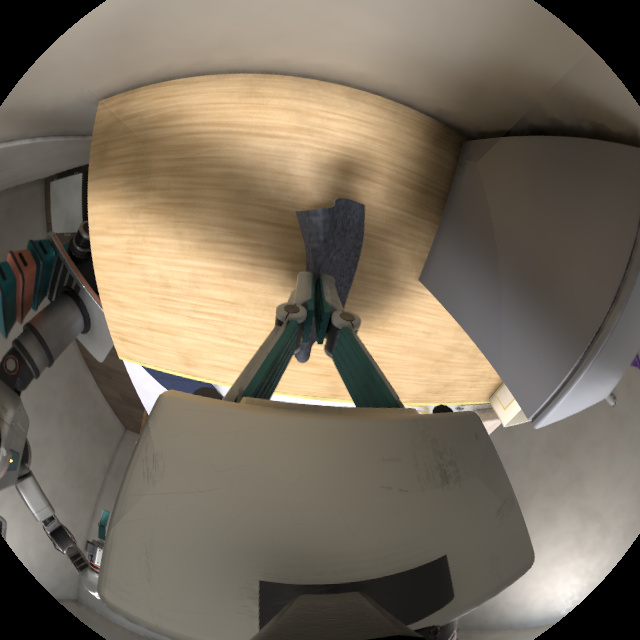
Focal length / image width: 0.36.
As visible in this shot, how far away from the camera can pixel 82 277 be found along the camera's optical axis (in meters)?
0.454

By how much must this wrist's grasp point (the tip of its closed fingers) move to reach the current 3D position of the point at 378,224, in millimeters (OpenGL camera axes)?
(65, 82, -52)

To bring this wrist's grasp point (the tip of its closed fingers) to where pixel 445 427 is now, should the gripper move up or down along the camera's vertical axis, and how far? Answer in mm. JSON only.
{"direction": "down", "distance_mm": 48}

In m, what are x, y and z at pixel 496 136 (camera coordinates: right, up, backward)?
(0.173, 0.180, -0.128)

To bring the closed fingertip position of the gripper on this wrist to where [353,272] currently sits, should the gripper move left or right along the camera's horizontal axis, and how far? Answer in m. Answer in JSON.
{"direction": "right", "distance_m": 0.041}

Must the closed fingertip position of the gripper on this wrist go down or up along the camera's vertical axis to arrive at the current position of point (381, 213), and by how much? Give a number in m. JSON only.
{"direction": "up", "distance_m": 0.092}

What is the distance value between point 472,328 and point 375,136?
0.199 m

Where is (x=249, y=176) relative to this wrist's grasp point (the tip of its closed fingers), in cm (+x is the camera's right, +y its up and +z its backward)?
(-6.5, 12.3, -1.9)

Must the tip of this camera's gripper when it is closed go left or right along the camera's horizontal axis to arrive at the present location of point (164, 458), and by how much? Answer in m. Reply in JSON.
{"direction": "left", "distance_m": 0.027}

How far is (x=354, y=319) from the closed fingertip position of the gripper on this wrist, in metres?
0.053

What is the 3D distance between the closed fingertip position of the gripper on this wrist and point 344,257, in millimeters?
72

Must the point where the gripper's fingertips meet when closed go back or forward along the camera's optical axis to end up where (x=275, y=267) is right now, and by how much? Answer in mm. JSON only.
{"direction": "forward", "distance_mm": 74}

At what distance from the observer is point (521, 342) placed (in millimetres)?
110

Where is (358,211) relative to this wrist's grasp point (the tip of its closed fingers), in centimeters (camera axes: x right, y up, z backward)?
(4.1, 8.5, -2.9)

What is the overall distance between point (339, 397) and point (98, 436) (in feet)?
9.470

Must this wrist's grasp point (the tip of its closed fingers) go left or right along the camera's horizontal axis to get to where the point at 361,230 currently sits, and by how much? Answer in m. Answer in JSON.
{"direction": "right", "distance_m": 0.047}

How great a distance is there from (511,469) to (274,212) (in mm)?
2401

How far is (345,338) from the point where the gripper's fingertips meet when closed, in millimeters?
64

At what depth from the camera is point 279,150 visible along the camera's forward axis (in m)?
0.178

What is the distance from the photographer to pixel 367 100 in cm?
15.0
